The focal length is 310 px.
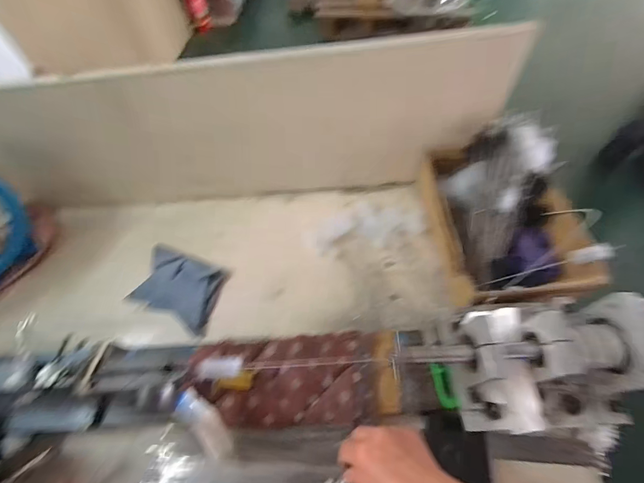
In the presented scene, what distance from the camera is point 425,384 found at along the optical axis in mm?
413

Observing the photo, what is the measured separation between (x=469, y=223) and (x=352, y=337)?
10.81 inches

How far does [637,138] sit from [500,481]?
5.796ft

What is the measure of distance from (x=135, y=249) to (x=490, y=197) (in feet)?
2.36

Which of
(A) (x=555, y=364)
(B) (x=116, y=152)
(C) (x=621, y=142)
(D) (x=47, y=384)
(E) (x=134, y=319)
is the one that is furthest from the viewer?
(C) (x=621, y=142)

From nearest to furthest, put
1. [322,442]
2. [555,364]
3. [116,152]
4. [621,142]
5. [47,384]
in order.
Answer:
[555,364]
[47,384]
[322,442]
[116,152]
[621,142]

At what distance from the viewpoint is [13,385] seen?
1.091 ft

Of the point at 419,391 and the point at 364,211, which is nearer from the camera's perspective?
the point at 419,391

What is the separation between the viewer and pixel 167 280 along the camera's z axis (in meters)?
0.55

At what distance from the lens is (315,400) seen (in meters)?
0.40

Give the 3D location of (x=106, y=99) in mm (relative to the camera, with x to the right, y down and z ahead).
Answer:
(-467, -307, 672)

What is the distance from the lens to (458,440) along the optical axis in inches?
15.63

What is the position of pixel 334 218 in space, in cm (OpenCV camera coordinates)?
(2.4, -4.3, 58.9)

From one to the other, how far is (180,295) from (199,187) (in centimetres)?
38.8

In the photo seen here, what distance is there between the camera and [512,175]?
50.3cm

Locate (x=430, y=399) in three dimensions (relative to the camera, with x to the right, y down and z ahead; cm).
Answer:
(14.2, 20.7, 40.5)

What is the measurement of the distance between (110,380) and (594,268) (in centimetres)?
63.2

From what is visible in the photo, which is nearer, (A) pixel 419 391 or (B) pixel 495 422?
(B) pixel 495 422

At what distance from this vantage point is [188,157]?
819mm

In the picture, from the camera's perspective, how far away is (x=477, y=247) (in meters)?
0.51

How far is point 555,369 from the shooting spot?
30.6cm

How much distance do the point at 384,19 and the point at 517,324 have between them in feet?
8.32

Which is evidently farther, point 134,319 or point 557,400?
point 134,319
